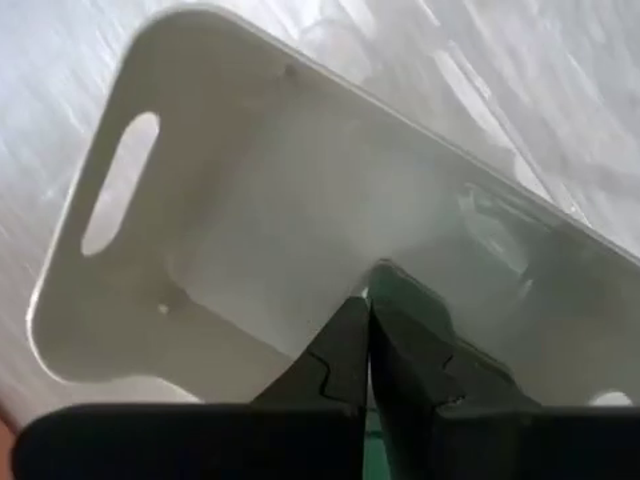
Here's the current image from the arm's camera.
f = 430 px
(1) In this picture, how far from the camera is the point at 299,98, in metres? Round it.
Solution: 0.18 metres.
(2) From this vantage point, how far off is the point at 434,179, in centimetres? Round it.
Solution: 19 centimetres.
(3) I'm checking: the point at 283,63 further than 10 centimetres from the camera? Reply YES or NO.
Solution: YES.
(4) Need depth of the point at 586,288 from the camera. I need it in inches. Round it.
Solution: 7 inches.
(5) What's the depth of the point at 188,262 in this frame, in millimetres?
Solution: 213 millimetres.
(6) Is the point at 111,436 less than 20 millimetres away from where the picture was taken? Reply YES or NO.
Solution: NO.
